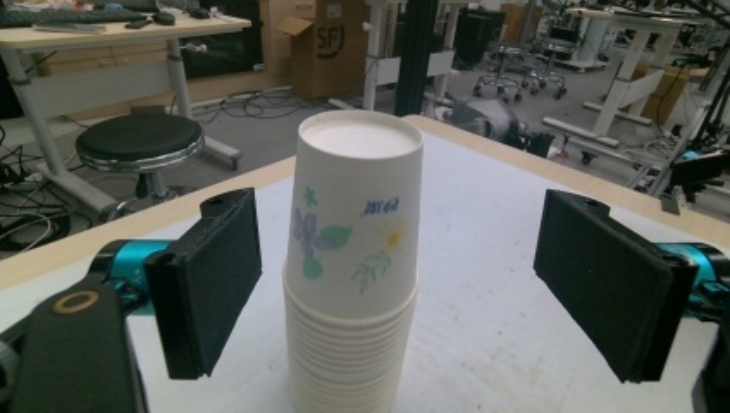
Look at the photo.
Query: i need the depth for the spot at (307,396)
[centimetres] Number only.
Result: 21.7
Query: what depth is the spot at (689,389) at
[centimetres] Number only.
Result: 26.9
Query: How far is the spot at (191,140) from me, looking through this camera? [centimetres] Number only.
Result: 104.5
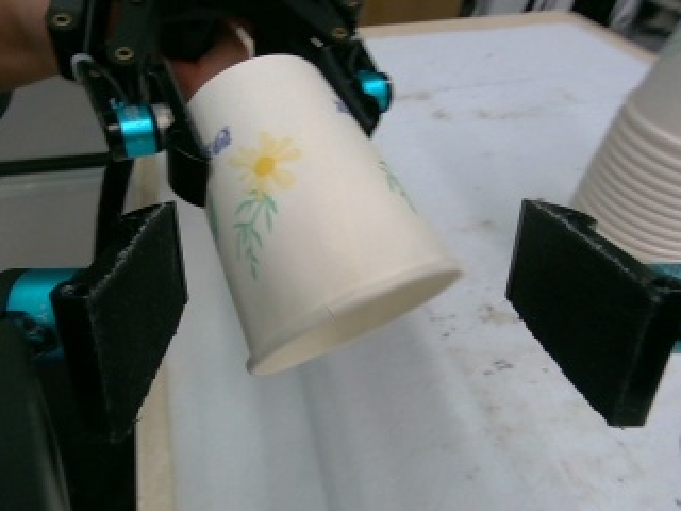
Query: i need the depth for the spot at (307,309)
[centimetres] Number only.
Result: 10.5
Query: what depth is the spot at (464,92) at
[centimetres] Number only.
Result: 44.4
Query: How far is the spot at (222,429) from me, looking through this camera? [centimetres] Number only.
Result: 20.6
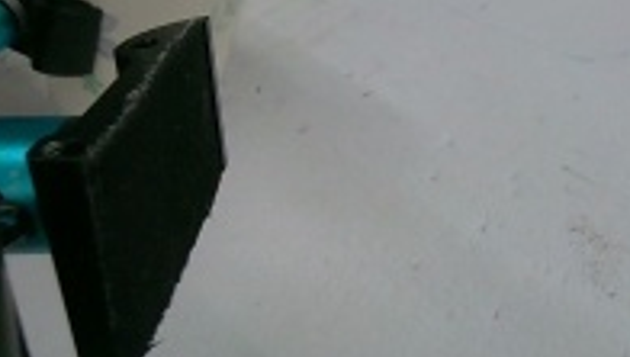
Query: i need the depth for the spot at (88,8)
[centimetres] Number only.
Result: 19.9
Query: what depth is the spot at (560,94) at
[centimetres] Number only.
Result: 27.6
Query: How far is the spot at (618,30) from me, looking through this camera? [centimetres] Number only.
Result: 30.5
